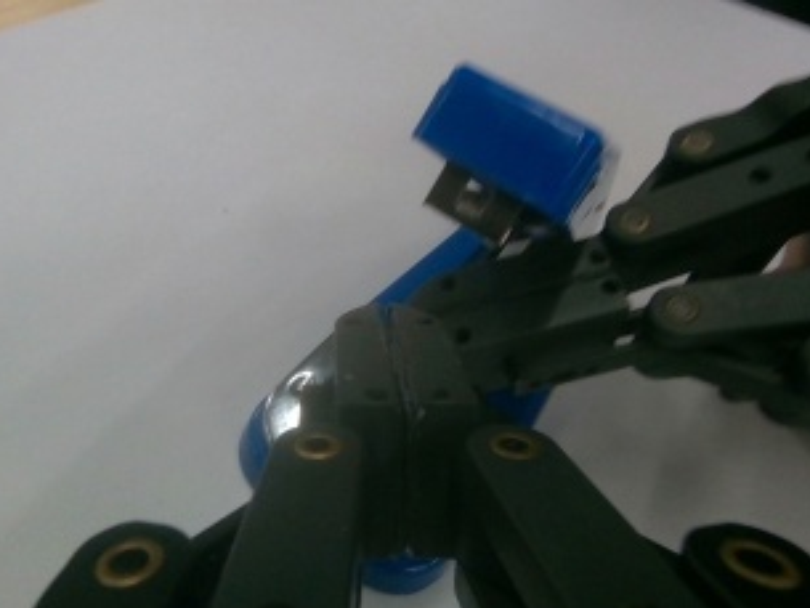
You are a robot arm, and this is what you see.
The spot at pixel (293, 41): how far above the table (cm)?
about 0.0 cm

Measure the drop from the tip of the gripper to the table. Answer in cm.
about 4.3 cm

